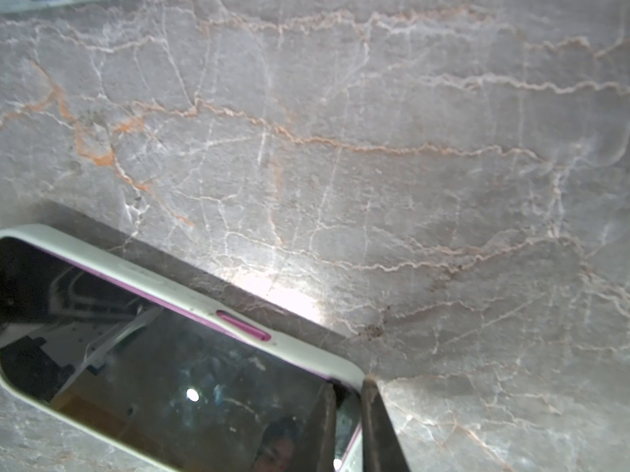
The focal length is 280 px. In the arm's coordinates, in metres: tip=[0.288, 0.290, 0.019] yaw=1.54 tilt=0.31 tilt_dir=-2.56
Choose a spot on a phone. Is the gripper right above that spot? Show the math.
Phone: pixel (119, 350)
Going straight down, the gripper lands at: (345, 396)
Gap right in the image ~ -0.088 m
Gap up in the image ~ 0.007 m
Image right, in the arm's axes = (cos(yaw), sin(yaw)) = (cos(1.54), sin(1.54)) = (0.031, 1.000)
Image up, in the arm's axes = (-sin(yaw), cos(yaw)) = (-1.000, 0.031)
Move = gap right * image right + gap up * image up = -0.088 * (0.031, 1.000) + 0.007 * (-1.000, 0.031) = (-0.010, -0.088) m
New position = tip + move = (0.288, 0.290) + (-0.010, -0.088) = (0.278, 0.202) m
Distance to move = sqrt((-0.010)**2 + (-0.088)**2) = 0.089 m
Lined up (within 0.02 m)? 0.089 >= 0.02, so no
